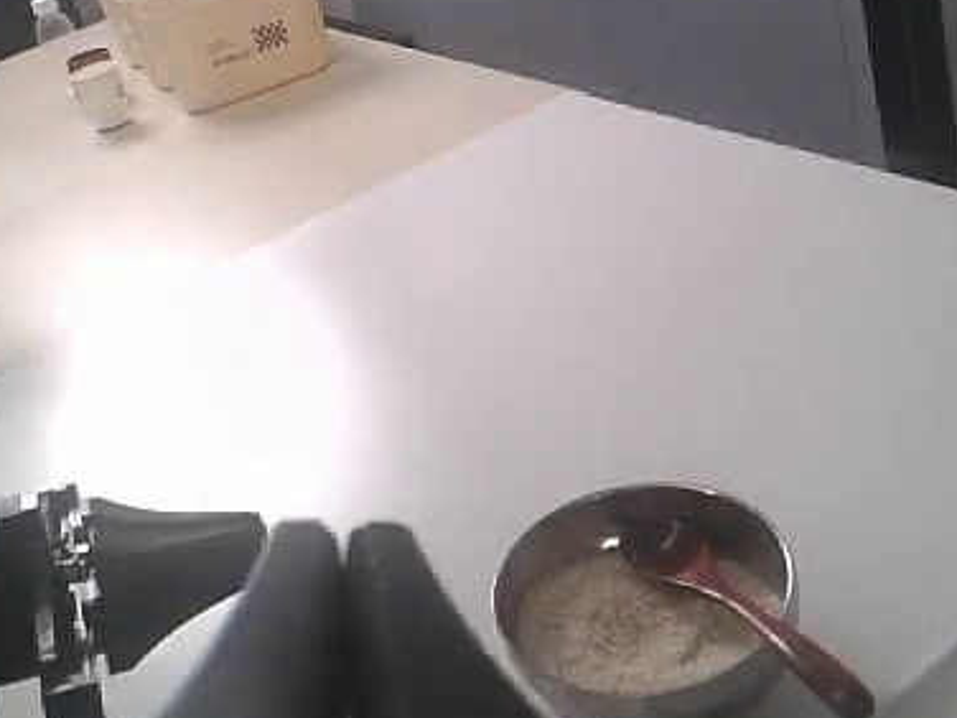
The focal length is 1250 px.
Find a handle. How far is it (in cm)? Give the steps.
Location: (803, 653)
Edges: (732, 591), (870, 716)
Apparent size = sqrt((870 - 732)**2 + (716 - 591)**2) = 186 px
True size ~ 8.2 cm
Distance = focal length * true size / apparent size = 1250 * 8.2 / 186 = 55.1 cm
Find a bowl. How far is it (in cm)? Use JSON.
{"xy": [571, 533], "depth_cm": 63.2}
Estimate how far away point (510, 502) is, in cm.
75.9
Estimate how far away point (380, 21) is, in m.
2.30
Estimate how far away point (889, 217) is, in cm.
91.7
